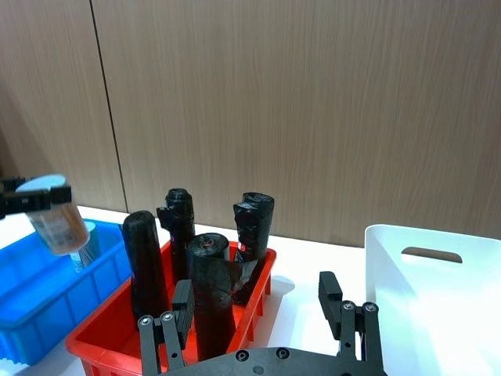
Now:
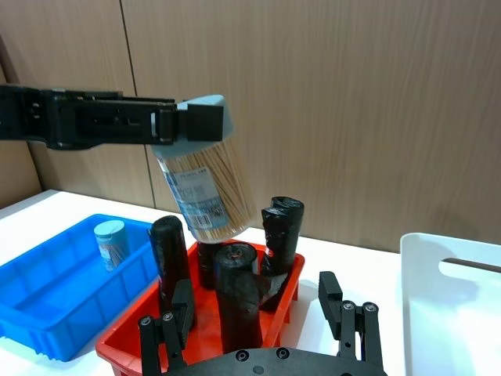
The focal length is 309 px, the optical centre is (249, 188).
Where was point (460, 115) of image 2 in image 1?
[416, 116]
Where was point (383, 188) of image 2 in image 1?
[349, 185]
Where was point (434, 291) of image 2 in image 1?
[397, 279]
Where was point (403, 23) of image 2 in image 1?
[362, 31]
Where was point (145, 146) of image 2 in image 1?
[117, 148]
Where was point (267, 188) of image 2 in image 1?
[239, 188]
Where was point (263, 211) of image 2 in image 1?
[235, 206]
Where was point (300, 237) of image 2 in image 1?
[271, 233]
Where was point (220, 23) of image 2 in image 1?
[192, 27]
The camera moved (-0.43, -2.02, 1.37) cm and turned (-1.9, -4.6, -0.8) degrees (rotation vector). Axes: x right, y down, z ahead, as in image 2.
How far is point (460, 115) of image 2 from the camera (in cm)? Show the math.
Match in image 1: (416, 116)
Lens distortion: small
Without the rotation = (416, 116) rotated by (1.9, 4.6, 0.8) degrees = (452, 104)
Disparity in y = 104 - 115 = -11 px
Pixels from centre = 104 - 188 = -84 px
Depth = (focal length × move down - pixels from centre × move ahead) / disparity = (309 × (-2.02) - (-84) × 1.37) / (-11) = (-624.18 - (-115.08)) / (-11) = -509.1 / (-11) = 46.3 cm
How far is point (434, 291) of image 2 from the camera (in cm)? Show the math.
Match in image 1: (397, 279)
Lens distortion: small
Without the rotation = (397, 279) rotated by (1.9, 4.6, 0.8) degrees = (426, 274)
Disparity in y = 274 - 291 = -17 px
Pixels from centre = 274 - 188 = 86 px
Depth = (focal length × move down - pixels from centre × move ahead) / disparity = (309 × (-2.02) - 86 × 1.37) / (-17) = (-624.18 - 117.82) / (-17) = -742 / (-17) = 43.6 cm
